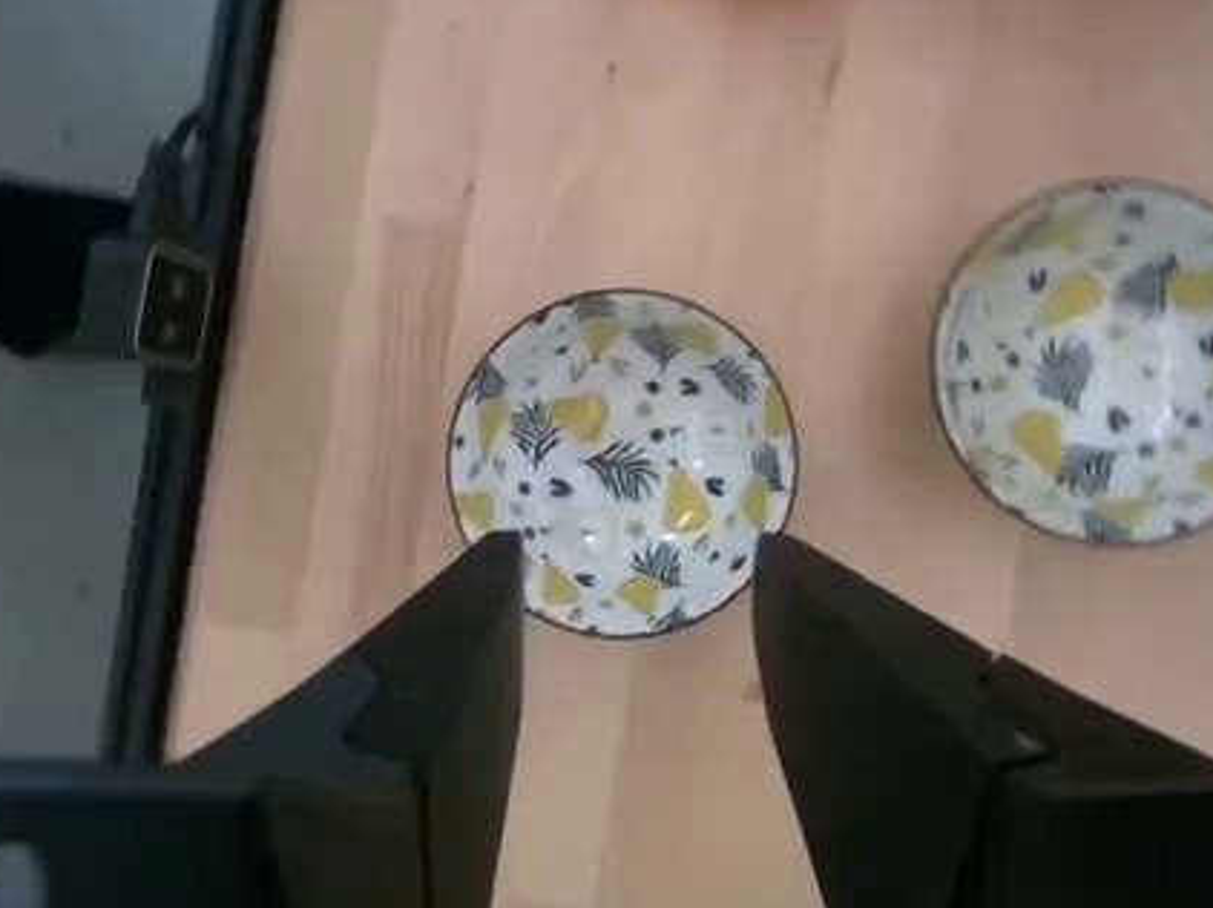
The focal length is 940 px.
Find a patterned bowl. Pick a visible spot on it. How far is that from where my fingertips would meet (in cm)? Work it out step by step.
Where the fingertips would meet: pixel (637, 603), depth ≈ 10.9 cm
Patterned bowl: pixel (1119, 351), depth ≈ 35.5 cm
Forward = object depth - fingertip depth = 35.5 - 10.9 = 24.6 cm
Right of the fingertips ≈ 20.9 cm
Down from the fingertips ≈ -5.4 cm
Distance = √(forward² + right² + down²) = √(24.6² + 20.9² + (-5.4)²) = 32.7 cm
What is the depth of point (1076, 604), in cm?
36.6
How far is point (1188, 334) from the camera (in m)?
0.341
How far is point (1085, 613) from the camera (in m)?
0.366
